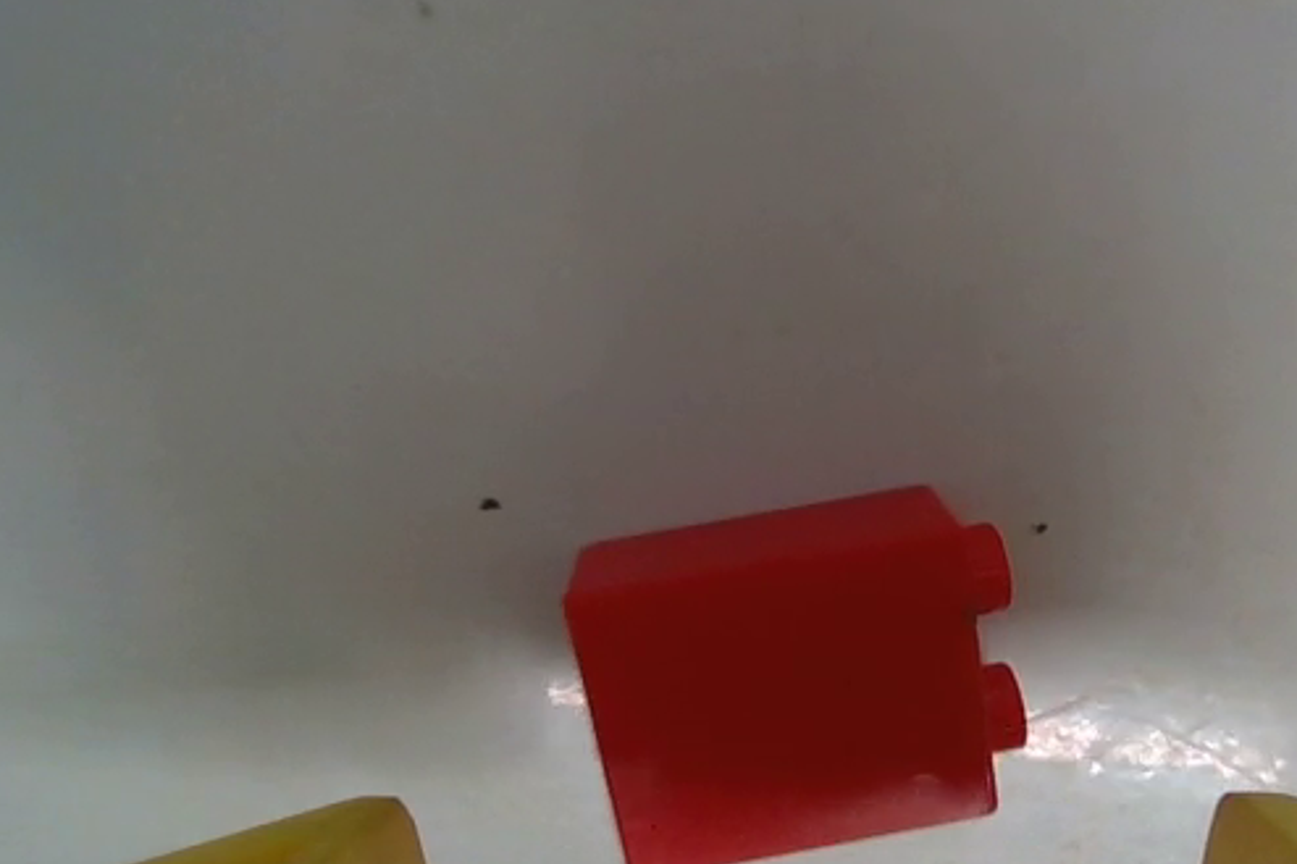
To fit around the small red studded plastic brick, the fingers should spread 3.7 centimeters.
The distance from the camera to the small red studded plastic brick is 9.8 centimeters.
